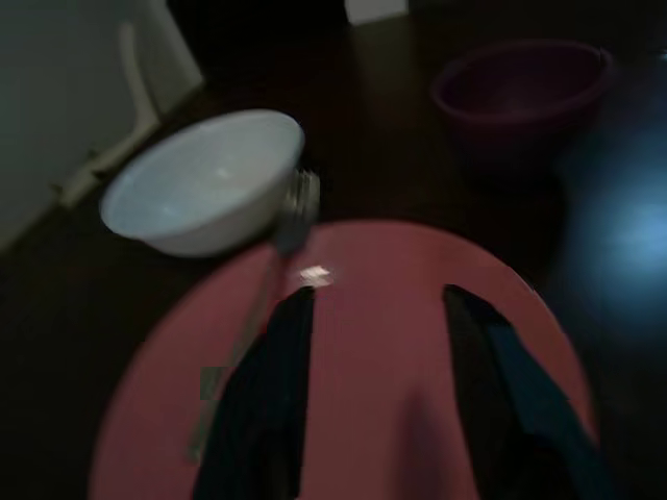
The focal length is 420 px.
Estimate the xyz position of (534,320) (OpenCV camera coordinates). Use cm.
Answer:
(8.2, 3.0, 17.1)

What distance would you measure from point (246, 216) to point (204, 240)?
0.03 meters

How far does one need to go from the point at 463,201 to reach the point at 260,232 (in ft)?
0.45

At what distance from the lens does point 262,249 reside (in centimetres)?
25.4

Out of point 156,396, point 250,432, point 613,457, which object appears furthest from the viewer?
point 156,396

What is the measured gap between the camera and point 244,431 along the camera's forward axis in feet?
0.21

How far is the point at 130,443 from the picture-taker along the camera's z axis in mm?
186

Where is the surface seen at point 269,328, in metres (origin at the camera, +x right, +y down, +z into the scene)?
(-0.013, 0.017, 0.088)

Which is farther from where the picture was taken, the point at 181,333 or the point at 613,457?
the point at 181,333

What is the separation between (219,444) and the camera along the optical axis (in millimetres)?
64

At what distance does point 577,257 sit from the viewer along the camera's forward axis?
21.2cm

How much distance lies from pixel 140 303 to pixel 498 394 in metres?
0.28

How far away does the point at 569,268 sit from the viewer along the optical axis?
20.9 cm

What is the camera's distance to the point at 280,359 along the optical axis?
7.7 cm

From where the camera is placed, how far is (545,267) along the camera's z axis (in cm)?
21.3

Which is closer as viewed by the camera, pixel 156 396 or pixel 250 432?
pixel 250 432

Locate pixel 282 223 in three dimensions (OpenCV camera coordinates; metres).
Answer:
(-0.033, -0.014, 0.271)

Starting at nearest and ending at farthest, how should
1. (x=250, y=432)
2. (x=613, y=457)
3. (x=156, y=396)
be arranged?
(x=250, y=432) < (x=613, y=457) < (x=156, y=396)

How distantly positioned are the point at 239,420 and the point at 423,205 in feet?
0.74

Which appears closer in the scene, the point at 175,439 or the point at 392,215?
the point at 175,439

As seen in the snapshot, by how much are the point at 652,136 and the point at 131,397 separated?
1.101ft

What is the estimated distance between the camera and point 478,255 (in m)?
0.20

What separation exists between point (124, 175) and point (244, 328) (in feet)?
0.59
